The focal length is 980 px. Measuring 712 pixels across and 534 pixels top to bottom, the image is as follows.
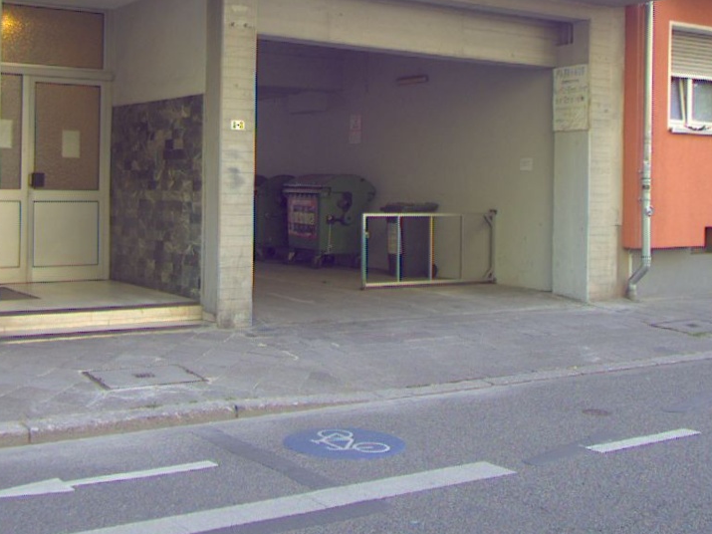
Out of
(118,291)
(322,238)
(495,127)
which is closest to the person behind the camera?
(118,291)

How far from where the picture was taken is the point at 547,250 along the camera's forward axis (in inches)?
513

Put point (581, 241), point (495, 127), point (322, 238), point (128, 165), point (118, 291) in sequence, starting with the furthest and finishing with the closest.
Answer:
point (322, 238)
point (495, 127)
point (581, 241)
point (128, 165)
point (118, 291)

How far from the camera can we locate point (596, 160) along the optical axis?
12.8 m

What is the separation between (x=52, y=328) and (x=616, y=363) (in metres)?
4.97

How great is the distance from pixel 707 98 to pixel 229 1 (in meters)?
8.47

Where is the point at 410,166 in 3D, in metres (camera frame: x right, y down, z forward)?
(0.80, -1.48, 15.26)

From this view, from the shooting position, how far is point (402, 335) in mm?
9418

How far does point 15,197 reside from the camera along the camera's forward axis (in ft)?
34.6

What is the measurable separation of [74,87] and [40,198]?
1.35 metres

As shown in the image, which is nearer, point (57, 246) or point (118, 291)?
point (118, 291)

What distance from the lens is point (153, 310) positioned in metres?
9.35

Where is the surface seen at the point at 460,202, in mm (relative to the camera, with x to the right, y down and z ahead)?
(1457, -901, 14441)

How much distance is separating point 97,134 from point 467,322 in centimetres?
465

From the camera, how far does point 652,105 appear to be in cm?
1305

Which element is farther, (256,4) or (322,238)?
(322,238)

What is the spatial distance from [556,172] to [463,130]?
6.24 ft

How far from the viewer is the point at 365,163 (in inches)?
633

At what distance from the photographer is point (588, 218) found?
41.7 feet

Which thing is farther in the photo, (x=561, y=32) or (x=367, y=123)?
(x=367, y=123)

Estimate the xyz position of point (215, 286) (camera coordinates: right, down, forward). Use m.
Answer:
(-1.37, 0.18, 9.40)

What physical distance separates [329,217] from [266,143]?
3524mm

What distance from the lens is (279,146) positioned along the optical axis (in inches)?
705
